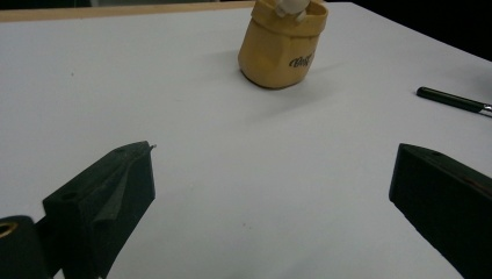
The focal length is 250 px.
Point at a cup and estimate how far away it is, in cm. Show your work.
Location: (282, 49)
Endpoints: (247, 29), (314, 51)
Apparent span = √((314 - 247)² + (51 - 29)²) = 71 px
True span ≈ 7.3 cm
Distance from the camera = focal length × true span / apparent span = 250 × 7.3 / 71 = 25.7 cm
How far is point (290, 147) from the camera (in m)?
0.215
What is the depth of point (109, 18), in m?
0.342
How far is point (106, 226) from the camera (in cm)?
6.5
